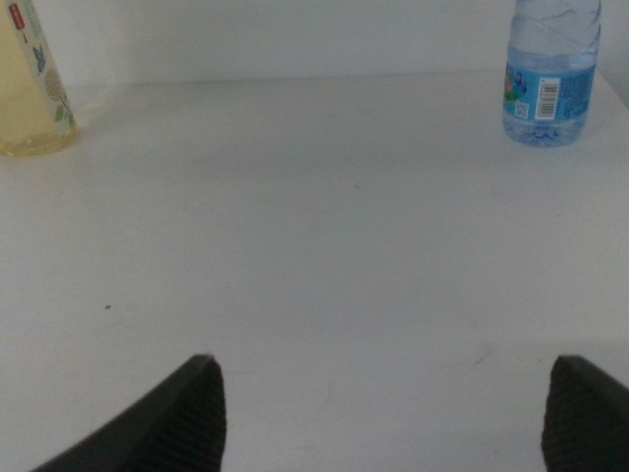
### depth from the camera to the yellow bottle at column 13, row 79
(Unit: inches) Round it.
approximately 19 inches

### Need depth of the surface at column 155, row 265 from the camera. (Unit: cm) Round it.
approximately 38 centimetres

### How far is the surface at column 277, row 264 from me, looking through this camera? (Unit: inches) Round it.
approximately 15 inches

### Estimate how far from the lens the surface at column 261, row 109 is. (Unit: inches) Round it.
approximately 22 inches

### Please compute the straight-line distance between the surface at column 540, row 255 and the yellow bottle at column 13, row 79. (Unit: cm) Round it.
approximately 42 centimetres

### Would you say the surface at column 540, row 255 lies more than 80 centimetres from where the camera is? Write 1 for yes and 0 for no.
0

